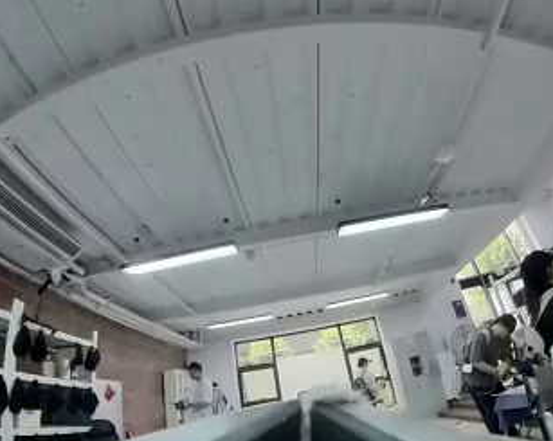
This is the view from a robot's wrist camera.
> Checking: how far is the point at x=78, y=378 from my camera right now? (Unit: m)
From the viewpoint of this photo, the point at x=78, y=378 is 2.07 meters away.
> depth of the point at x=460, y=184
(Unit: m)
The point at x=460, y=184 appears at a camera distance of 2.82 meters.
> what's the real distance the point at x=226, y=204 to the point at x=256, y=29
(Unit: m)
The vector from the point at x=226, y=204 to the point at x=256, y=29 has a length of 1.64 meters.
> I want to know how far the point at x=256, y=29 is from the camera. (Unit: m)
The depth of the point at x=256, y=29 is 1.30 meters.
